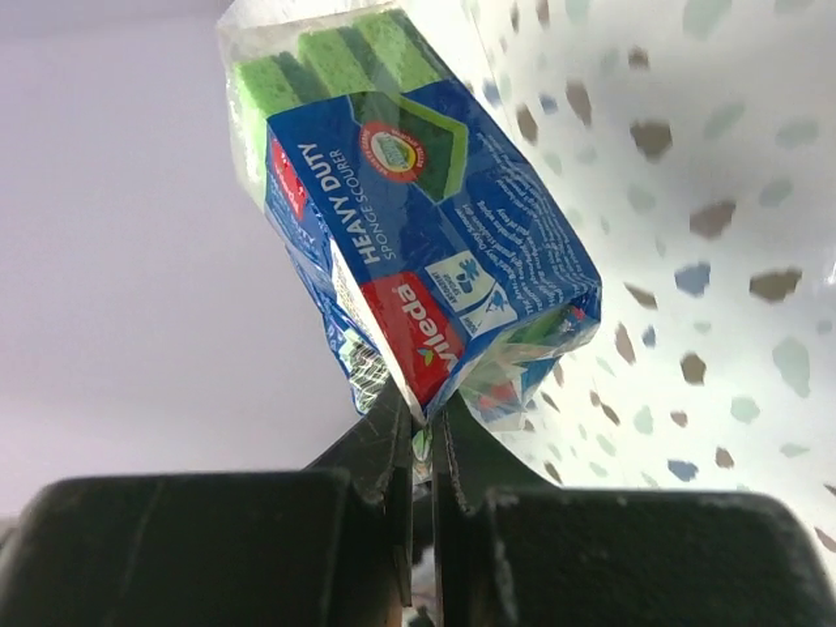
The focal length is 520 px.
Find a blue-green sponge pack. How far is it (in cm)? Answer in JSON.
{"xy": [446, 271], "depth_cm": 12.1}
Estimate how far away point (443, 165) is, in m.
0.133
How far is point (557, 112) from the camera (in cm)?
23.4
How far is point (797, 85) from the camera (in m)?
0.143
